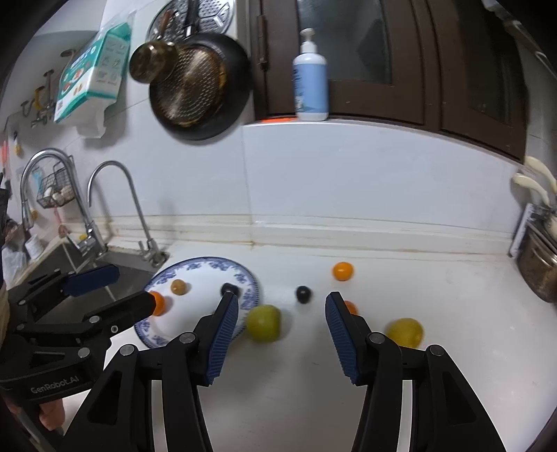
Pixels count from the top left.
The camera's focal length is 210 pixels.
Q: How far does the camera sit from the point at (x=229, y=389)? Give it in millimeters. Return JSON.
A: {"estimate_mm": 200}
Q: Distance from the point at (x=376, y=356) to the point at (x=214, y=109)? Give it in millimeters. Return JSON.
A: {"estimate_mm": 381}
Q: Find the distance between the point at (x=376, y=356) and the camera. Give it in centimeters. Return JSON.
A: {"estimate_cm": 6.6}
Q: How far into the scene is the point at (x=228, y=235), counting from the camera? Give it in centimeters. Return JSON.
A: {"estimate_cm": 46.6}
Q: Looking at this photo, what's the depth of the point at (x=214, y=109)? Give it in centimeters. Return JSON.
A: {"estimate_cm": 30.0}
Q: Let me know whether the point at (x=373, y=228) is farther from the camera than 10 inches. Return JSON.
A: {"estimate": true}
